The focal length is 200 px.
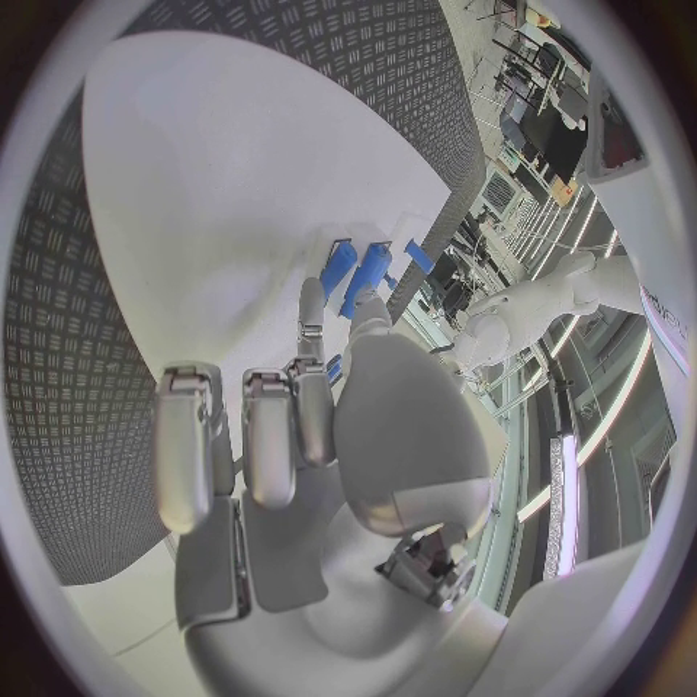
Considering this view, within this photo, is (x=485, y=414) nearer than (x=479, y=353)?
No

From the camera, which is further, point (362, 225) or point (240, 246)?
point (362, 225)

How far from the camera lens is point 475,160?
250mm

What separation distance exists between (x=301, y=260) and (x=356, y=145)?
68mm

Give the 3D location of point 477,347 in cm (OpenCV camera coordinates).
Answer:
(26.5, 0.0, 33.1)

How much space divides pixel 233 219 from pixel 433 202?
261 mm

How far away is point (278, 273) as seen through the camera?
0.377 feet

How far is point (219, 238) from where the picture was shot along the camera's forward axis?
71 mm

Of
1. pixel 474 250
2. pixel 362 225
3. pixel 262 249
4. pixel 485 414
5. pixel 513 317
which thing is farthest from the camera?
pixel 485 414

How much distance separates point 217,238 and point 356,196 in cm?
9.3

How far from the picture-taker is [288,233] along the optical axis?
10.0 cm

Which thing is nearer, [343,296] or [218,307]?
[218,307]

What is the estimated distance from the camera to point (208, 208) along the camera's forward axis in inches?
2.32

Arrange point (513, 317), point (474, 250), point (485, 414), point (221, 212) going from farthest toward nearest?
point (485, 414) > point (474, 250) > point (513, 317) > point (221, 212)

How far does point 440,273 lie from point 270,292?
68.45 inches

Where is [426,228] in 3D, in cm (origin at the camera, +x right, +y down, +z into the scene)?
(13.2, -14.9, 26.8)

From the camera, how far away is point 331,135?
7.6 cm

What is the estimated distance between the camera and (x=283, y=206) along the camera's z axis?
0.086 meters

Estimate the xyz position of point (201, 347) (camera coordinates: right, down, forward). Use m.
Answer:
(-0.084, 0.000, 0.100)

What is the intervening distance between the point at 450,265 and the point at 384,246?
1.654 metres

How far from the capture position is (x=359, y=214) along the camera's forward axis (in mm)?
135

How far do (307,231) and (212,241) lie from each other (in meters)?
0.057

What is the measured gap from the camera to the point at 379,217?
0.515 feet
